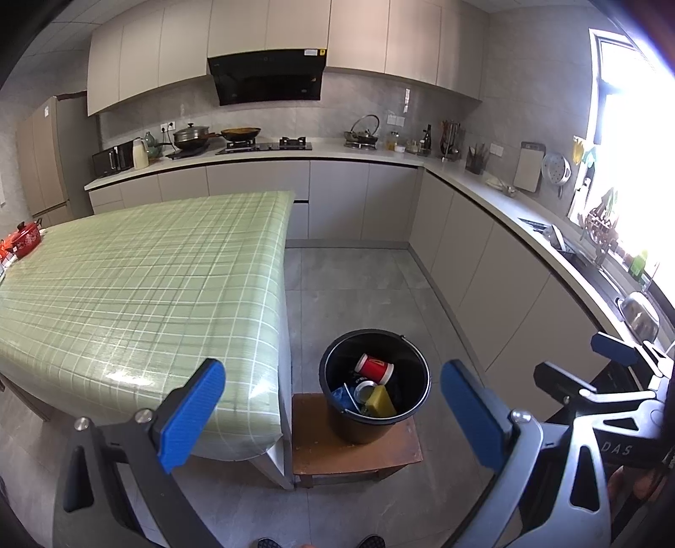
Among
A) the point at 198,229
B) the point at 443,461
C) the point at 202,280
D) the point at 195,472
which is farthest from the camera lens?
the point at 443,461

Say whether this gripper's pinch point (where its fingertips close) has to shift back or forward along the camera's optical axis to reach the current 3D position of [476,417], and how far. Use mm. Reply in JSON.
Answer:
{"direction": "back", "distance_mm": 55}

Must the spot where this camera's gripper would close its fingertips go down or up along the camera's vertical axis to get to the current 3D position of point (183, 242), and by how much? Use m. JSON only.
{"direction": "up", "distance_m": 0.131}

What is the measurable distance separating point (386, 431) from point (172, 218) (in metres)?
0.795

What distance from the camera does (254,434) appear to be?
23.4 centimetres

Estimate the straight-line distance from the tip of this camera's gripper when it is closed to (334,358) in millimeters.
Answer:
450

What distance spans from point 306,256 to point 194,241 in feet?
5.039

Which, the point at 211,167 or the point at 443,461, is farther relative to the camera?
the point at 211,167

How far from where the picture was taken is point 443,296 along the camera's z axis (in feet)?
5.272

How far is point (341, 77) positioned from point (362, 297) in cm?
182.9

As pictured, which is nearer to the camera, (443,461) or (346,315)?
(443,461)

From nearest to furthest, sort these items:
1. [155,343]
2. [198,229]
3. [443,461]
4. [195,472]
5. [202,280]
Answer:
[155,343] < [202,280] < [198,229] < [195,472] < [443,461]

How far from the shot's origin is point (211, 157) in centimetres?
152.9

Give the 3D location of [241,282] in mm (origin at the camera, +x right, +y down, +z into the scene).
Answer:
(-143, -6, 396)

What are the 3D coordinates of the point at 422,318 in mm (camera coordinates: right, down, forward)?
(583, 199, 1555)

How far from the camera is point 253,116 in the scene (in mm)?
1796

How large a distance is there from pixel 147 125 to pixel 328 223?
2.049 m

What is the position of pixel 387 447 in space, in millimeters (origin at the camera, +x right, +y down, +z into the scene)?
(152, 432, 586)

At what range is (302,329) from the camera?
1437 mm

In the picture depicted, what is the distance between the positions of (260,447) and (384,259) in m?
1.905

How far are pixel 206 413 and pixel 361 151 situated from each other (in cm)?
200.4

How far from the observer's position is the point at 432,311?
1605 mm

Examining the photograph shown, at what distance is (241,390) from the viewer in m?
0.254

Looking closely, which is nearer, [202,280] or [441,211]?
[202,280]

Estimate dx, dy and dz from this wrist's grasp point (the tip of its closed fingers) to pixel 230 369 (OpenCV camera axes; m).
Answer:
(-0.116, 0.061, 0.142)

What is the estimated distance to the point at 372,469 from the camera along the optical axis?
53.9 centimetres

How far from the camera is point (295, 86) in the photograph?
1600 millimetres
